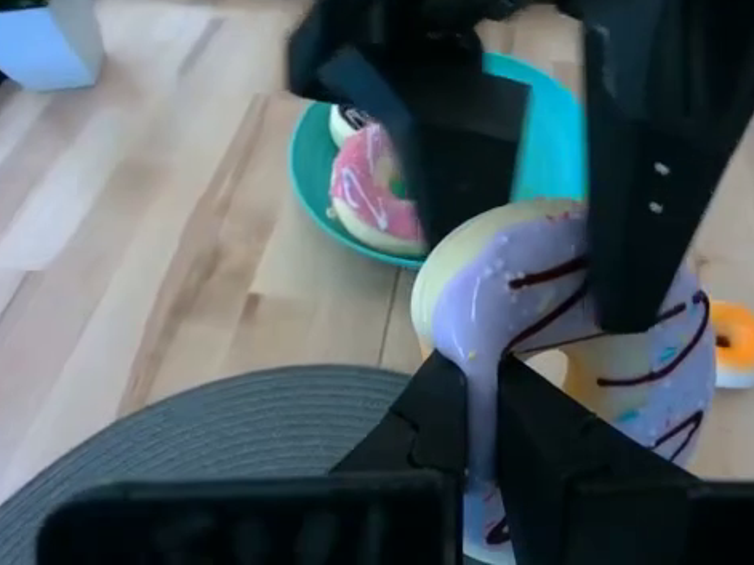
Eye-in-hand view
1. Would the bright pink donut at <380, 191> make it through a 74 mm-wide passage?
yes
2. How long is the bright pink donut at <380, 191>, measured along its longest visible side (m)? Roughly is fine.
Looks like 0.07 m.
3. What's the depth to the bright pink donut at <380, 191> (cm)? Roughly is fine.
The bright pink donut at <380, 191> sits about 29 cm away.
